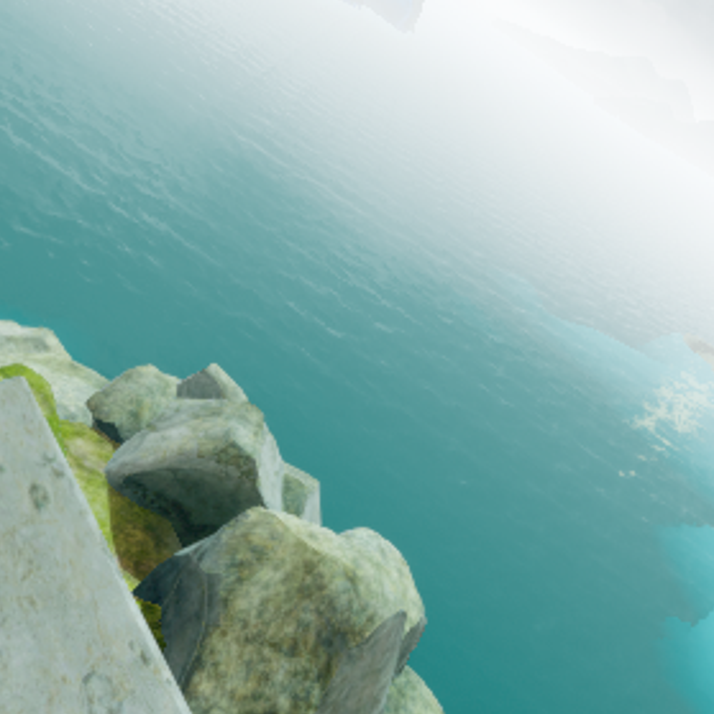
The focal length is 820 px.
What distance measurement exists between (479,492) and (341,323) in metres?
17.0

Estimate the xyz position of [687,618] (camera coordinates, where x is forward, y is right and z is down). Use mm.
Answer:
(54342, 20583, 15872)

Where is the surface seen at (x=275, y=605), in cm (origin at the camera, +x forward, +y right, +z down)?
(1565, -151, 441)

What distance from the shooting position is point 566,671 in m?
52.0

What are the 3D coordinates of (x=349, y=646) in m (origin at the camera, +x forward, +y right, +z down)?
(15.38, -0.15, 5.01)

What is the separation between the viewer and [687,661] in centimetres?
4787

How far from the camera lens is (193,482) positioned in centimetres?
1978

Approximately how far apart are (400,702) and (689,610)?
1613 inches

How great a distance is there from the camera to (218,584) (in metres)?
15.9

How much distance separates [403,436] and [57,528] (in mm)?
61070

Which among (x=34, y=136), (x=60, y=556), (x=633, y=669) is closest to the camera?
(x=60, y=556)

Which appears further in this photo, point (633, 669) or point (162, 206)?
point (162, 206)

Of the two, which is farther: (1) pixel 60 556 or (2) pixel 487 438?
(2) pixel 487 438

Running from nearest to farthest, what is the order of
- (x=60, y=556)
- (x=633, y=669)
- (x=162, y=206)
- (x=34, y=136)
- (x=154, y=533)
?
(x=60, y=556) → (x=154, y=533) → (x=633, y=669) → (x=34, y=136) → (x=162, y=206)

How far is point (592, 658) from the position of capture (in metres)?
51.0

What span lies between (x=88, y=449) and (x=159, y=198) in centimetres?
5618

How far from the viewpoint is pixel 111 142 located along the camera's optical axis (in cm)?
7493

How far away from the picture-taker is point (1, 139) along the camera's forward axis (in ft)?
193

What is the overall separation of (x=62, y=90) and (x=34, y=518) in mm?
80992

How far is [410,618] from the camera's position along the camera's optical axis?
19663 millimetres

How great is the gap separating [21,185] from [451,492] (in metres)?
38.0

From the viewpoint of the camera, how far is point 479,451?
66.6 m

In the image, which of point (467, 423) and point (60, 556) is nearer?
point (60, 556)
